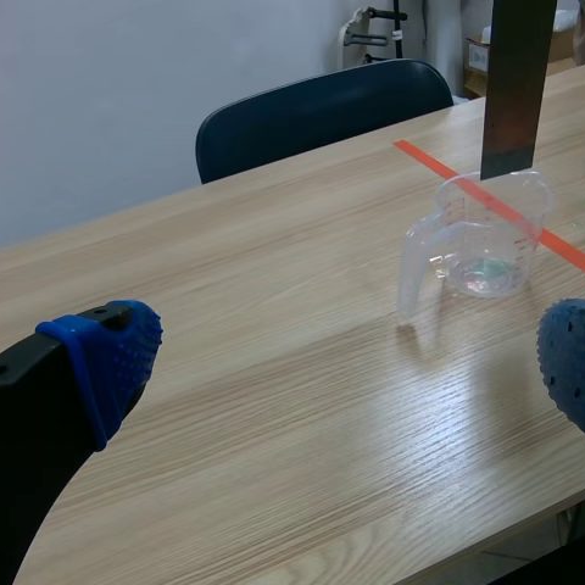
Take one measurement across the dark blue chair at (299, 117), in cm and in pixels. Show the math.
Real span ~ 42.2 cm
Opposite edges: (195, 150), (439, 74)
Span in the image = sqrt((439 - 195)**2 + (150 - 74)**2) = 256 px
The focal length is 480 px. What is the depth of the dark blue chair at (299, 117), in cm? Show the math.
Distance from the camera = focal length * real span / span in the image = 480 * 42.2 / 256 = 79.1 cm
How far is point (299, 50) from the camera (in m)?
1.79
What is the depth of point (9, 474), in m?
0.07
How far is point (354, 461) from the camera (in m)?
0.33
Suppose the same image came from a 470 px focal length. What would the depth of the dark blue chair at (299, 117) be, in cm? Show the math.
Distance from the camera = focal length * real span / span in the image = 470 * 42.2 / 256 = 77.5 cm
